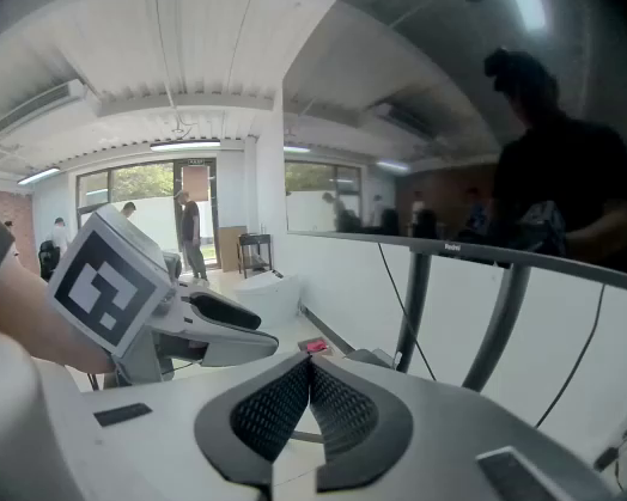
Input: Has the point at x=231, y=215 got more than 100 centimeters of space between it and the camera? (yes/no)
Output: Yes
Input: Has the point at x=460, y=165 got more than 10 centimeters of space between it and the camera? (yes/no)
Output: Yes
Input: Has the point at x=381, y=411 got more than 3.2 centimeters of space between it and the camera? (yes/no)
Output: Yes
